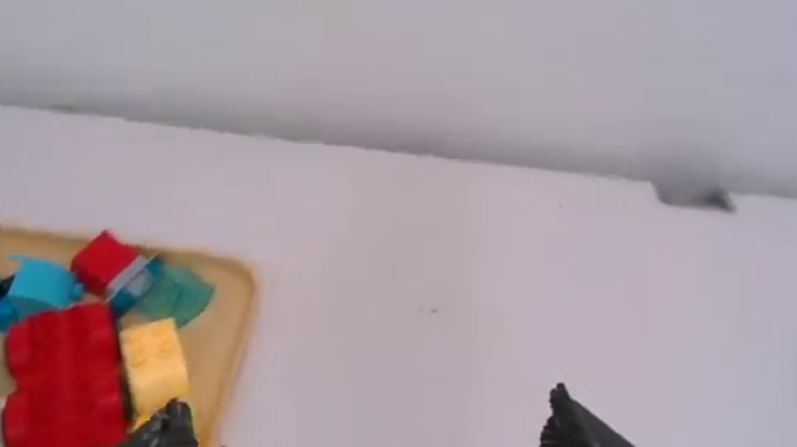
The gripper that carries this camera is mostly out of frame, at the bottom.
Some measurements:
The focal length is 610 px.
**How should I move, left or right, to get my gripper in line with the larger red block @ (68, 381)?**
The answer is left.

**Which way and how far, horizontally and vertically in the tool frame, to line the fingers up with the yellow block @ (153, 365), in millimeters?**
To line the gripper up with the yellow block @ (153, 365) in its own frame, it should move 119 millimeters to the left and 155 millimeters down.

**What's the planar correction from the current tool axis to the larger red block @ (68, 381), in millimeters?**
To center the larger red block @ (68, 381) on the tool axis, the gripper moves 161 millimeters to the left and 153 millimeters down.

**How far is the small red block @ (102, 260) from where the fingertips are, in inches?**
About 13.4 inches.

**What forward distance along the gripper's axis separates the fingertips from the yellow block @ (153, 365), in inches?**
Still 7.9 inches.

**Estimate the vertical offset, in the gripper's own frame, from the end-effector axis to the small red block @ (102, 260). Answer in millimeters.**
In the gripper frame, the vertical correction needed to align with the small red block @ (102, 260) is 125 millimeters down.

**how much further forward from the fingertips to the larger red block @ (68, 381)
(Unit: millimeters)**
185 millimeters.

